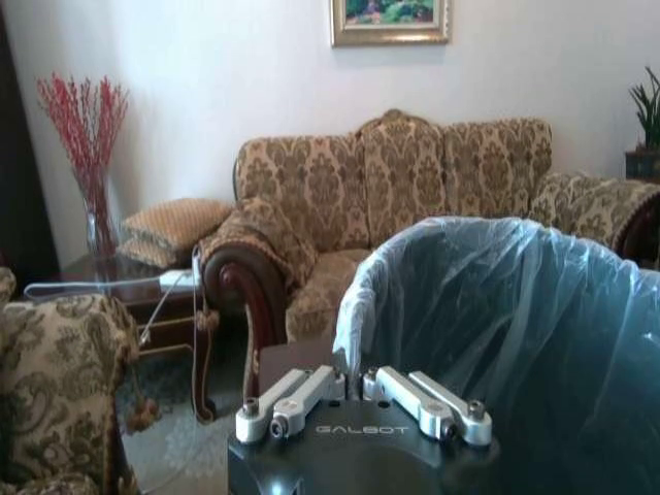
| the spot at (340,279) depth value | 157.6 cm |
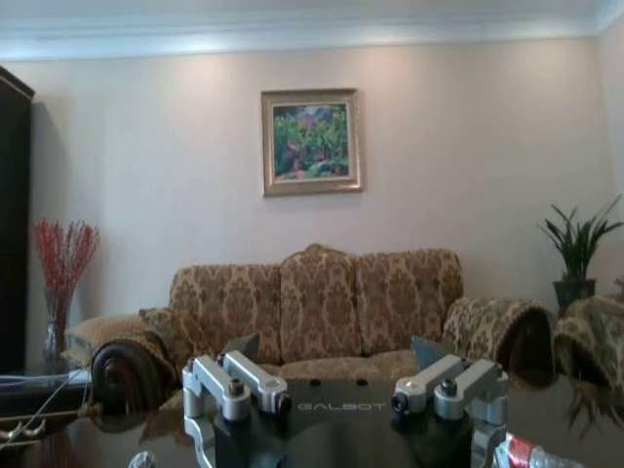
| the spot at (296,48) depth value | 273.5 cm |
